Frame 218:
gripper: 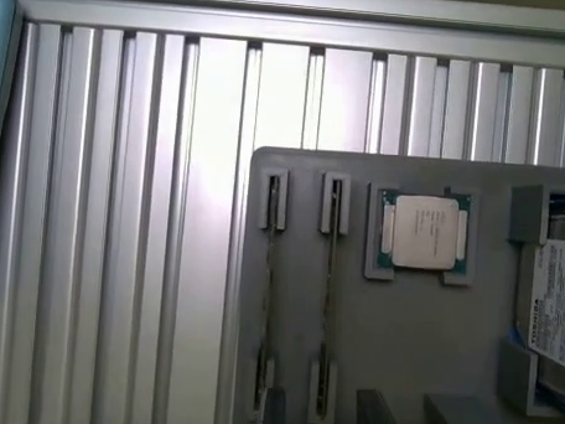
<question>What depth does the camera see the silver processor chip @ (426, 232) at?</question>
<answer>11.2 inches from the camera.</answer>
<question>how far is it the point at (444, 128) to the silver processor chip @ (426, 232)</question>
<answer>Just about 2.8 inches.</answer>
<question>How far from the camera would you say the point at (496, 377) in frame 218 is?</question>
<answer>About 11.7 inches.</answer>
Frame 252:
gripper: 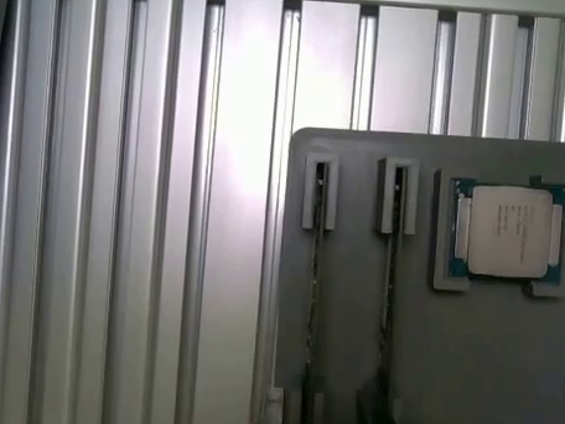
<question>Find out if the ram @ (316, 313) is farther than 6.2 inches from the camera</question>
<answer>yes</answer>
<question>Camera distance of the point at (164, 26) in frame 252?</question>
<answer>Roughly 10.1 inches.</answer>
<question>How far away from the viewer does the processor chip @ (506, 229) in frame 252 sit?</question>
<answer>I'd estimate 8.9 inches.</answer>
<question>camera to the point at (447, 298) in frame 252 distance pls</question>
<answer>9.5 inches, roughly.</answer>
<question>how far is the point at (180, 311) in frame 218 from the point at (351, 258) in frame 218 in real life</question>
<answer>I get 4.5 inches.</answer>
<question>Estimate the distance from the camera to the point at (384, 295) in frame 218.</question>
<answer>Roughly 11.7 inches.</answer>
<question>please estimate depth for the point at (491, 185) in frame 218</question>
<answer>Roughly 11.8 inches from the viewpoint.</answer>
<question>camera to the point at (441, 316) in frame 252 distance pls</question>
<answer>Depth: 9.5 inches.</answer>
